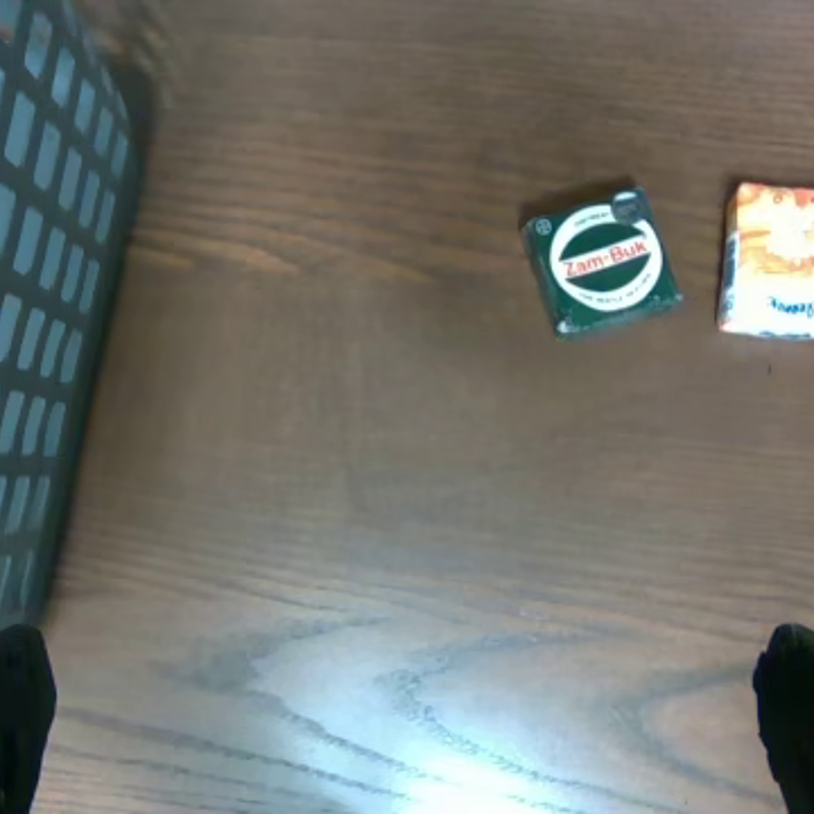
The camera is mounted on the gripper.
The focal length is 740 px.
Q1. how far forward must the claw go to be level with the packet @ (785, 256)
Report lengths in cm.
A1. 29.1 centimetres

Q2. How far is the packet @ (785, 256) displaced sideways from the gripper fingers? Report lengths in cm.
A2. right: 19.4 centimetres

